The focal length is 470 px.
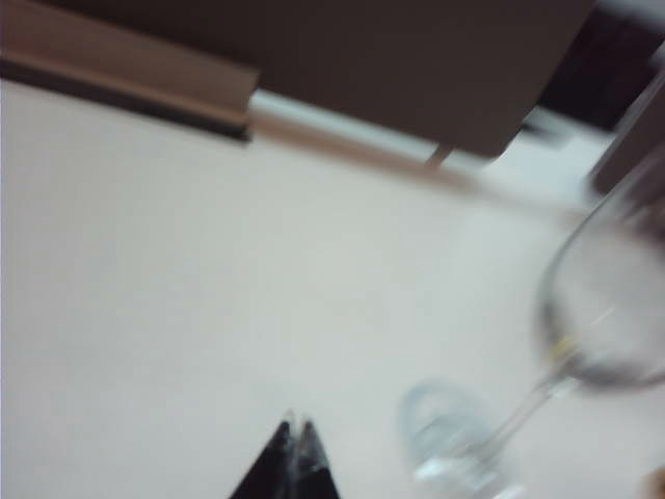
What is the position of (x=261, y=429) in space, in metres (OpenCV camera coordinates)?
(-0.045, 0.101, 0.266)

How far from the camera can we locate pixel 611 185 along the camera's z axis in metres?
0.849

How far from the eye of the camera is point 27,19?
500 millimetres

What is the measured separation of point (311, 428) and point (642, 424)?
32.2cm

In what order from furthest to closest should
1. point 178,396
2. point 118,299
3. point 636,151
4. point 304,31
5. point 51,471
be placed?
point 636,151 > point 304,31 > point 118,299 > point 178,396 > point 51,471

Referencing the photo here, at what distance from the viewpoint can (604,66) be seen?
2094 millimetres

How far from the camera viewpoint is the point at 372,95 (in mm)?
660

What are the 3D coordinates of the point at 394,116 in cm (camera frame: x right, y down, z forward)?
(7.7, -19.5, 68.8)

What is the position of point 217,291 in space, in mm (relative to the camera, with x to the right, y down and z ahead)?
(-89, 29, 339)

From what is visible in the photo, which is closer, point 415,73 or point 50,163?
point 50,163

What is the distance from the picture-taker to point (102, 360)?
262mm

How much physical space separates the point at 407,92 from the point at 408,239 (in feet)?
0.855

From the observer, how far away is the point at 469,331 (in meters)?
0.425

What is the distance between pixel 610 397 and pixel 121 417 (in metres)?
0.409

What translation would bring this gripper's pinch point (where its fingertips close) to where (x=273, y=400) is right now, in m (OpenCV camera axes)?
(-0.031, 0.053, 0.190)

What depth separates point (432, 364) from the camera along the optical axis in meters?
0.370

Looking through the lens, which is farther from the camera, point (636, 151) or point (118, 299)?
point (636, 151)

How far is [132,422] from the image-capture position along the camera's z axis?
9.48 inches

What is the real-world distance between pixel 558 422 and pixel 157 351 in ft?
1.007

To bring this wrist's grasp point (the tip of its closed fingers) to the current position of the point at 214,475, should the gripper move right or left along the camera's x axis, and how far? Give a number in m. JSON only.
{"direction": "left", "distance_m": 0.054}

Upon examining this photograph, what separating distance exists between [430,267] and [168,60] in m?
0.385

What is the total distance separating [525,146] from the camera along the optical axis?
1.116 m

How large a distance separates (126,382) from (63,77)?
0.405 metres

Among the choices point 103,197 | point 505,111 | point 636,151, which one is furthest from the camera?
point 636,151

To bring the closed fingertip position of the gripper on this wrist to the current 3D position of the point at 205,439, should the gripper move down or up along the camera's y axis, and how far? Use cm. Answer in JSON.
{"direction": "down", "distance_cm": 6.1}

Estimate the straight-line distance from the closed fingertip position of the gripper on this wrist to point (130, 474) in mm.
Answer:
168
